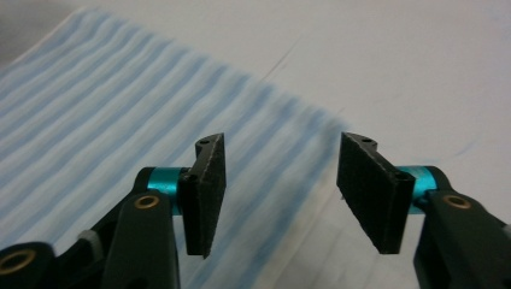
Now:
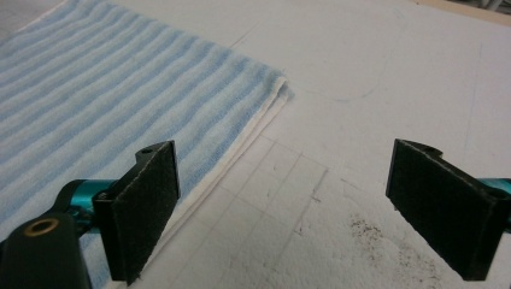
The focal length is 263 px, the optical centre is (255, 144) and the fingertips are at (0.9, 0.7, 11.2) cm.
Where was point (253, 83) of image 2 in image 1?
[306, 136]
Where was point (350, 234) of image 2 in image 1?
out of view
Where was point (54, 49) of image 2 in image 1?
[55, 86]
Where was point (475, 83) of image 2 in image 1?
out of view
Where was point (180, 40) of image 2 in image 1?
[204, 70]
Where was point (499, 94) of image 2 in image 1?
out of view
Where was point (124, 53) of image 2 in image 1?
[136, 91]
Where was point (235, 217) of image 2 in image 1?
out of view
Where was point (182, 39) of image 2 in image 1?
[207, 68]
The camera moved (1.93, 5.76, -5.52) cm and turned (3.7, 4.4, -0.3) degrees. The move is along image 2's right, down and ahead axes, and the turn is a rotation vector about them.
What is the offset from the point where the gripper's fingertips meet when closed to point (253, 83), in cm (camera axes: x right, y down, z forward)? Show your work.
Match in image 1: (306, 136)
Lens distortion: small
Without the rotation = (306, 136) rotated by (-3.7, -4.4, 0.3) degrees = (285, 153)
Disparity in y = 153 − 83 = 70 px
Pixels from centre = 153 − 144 = 9 px
Depth = (focal length × move down − pixels from centre × move ahead) ÷ disparity = (263 × 5.76 − 9 × (-5.52)) ÷ 70 = (1514.88 − (-49.68)) ÷ 70 = 1564.56 ÷ 70 = 22.4 cm
Right of the camera = (x − centre x) × depth ÷ focal length = (253 − 255) × 22.4 ÷ 263 = -0.2 cm
Down from the camera = (y − centre y) × depth ÷ focal length = (83 − 144) × 22.4 ÷ 263 = -5.2 cm
Offset = (right, down, depth) − fingertips = (-0.2, -5.2, 22.4) − (0.9, 0.7, 11.2) = (-1.1, -5.9, 11.2) cm
Between the fingers? no
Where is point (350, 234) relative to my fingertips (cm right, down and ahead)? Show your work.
Match in image 1: out of view, so can't triangulate
Estimated depth ≈ 14.5 cm
Right of the camera = (x − centre x) × depth ÷ focal length = (350 − 255) × 14.5 ÷ 263 = 5.2 cm
Down from the camera = (y − centre y) × depth ÷ focal length = (234 − 144) × 14.5 ÷ 263 = 5.0 cm
Offset = (right, down, depth) − fingertips = (5.2, 5.0, 14.5) − (0.9, 0.7, 11.2) = (4.3, 4.3, 3.3) cm
Between the fingers? no
